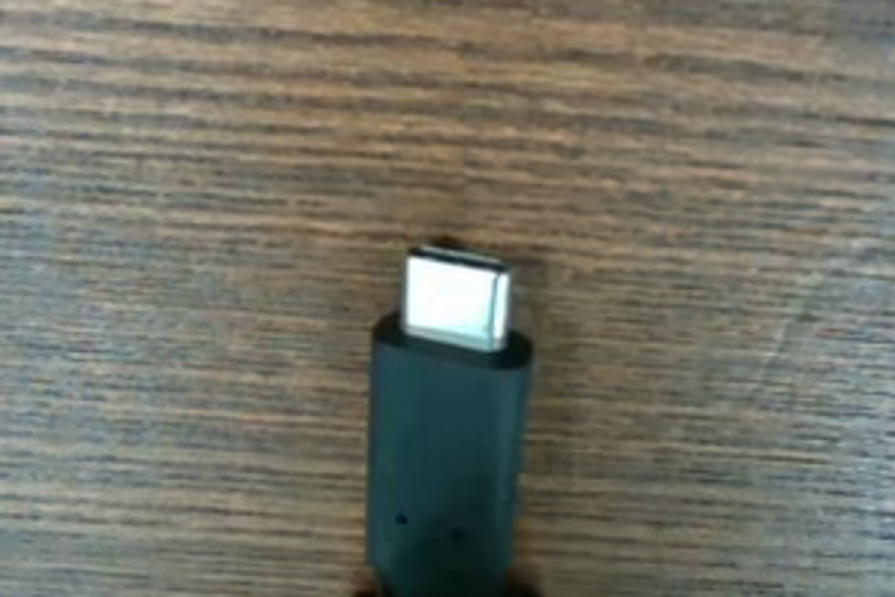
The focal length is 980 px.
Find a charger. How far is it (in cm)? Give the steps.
Location: (453, 456)
Endpoints: (367, 535), (514, 541)
Apparent size = √((514 - 367)² + (541 - 535)²) = 147 px
Real size ≈ 1.2 cm
Depth = focal length · real size / apparent size = 980 · 1.2 / 147 = 8.0 cm
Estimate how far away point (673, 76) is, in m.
0.067
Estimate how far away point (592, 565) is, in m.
0.089
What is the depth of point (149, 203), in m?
0.072
